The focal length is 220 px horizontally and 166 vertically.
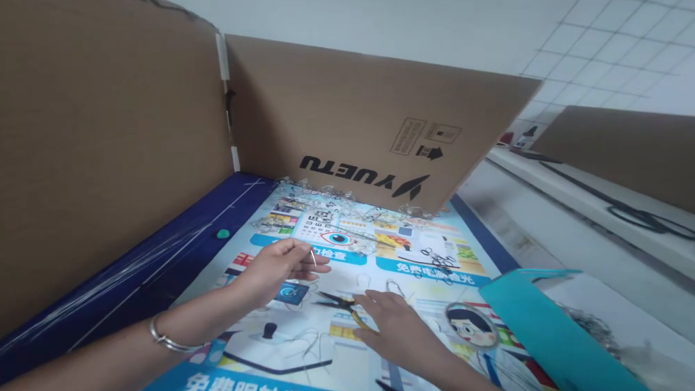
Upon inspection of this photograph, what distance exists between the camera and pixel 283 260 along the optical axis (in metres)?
0.26

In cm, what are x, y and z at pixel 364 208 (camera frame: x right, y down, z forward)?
(4.3, 4.7, 60.8)

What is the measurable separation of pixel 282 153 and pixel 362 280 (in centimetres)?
49.7

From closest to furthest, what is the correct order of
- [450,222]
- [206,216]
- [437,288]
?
[437,288], [206,216], [450,222]

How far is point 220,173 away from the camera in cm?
62.4

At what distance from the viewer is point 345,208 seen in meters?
0.60

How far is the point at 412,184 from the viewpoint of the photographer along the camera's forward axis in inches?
24.47

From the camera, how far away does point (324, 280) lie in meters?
0.39

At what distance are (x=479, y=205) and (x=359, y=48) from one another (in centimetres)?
87.0

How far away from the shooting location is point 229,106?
0.58 meters

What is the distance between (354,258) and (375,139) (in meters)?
0.38

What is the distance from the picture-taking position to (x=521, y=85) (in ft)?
1.49

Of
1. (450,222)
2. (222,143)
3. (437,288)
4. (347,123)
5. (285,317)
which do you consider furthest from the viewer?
(450,222)

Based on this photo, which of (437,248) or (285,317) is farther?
(437,248)

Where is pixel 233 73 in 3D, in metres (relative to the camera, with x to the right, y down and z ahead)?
(-0.277, -0.392, 0.518)

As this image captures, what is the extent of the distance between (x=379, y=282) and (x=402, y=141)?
0.42m

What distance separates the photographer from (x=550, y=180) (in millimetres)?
681

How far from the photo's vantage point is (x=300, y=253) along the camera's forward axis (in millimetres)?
286

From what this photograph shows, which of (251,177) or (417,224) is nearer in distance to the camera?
(417,224)

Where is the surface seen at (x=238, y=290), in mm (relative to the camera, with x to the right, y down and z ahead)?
(-117, 137, 222)

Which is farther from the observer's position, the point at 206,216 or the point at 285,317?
the point at 206,216

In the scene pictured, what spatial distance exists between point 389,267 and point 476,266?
0.722 feet

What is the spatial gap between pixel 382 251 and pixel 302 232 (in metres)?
0.19
